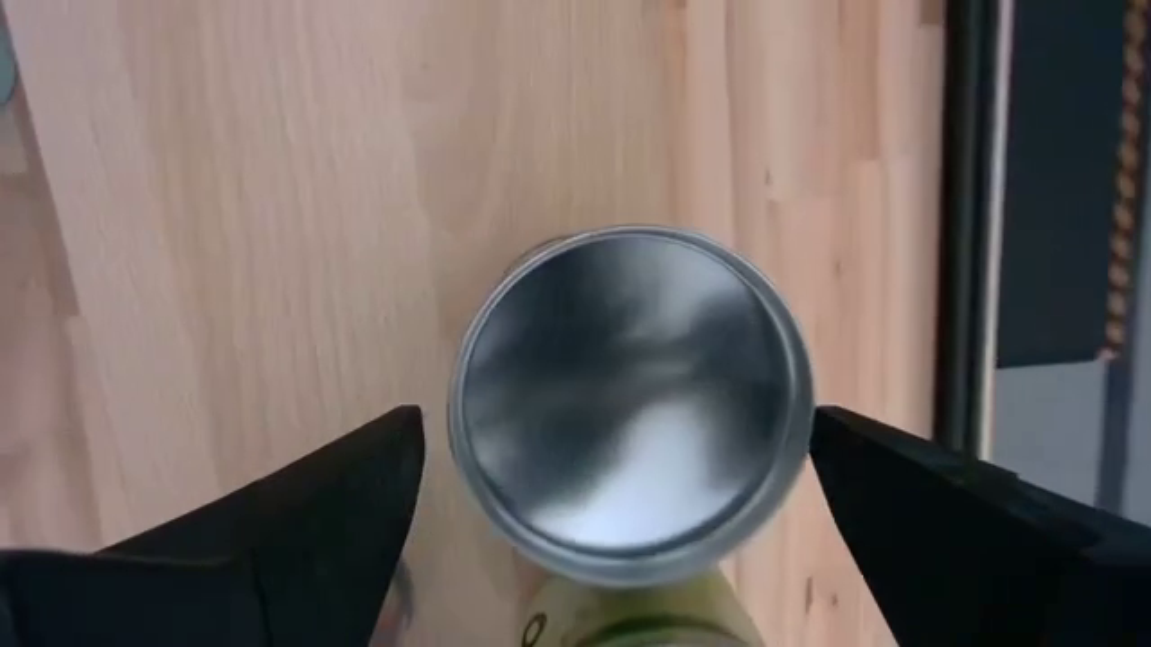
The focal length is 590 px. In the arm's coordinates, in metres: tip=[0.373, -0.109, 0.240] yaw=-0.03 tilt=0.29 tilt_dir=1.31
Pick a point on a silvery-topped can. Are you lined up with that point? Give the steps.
Silvery-topped can: pixel (626, 389)
Going straight down, the gripper lands at: (621, 414)
Error right in the image ≈ 0.001 m
Error up in the image ≈ 0.006 m
Image right, in the arm's axes = (cos(yaw), sin(yaw)) = (cos(-0.03), sin(-0.03)) = (1.000, -0.030)
Image up, in the arm's axes = (-sin(yaw), cos(yaw)) = (0.030, 1.000)
Move = error right · image right + error up · image up = 0.001 · (1.000, -0.030) + 0.006 · (0.030, 1.000) = (0.001, 0.006) m
New position = tip + move = (0.373, -0.109) + (0.001, 0.006) = (0.374, -0.103) m
Distance to move = √(0.001² + 0.006²) = 0.006 m
Lined up (within 0.02 m)? 0.006 < 0.02, so yes
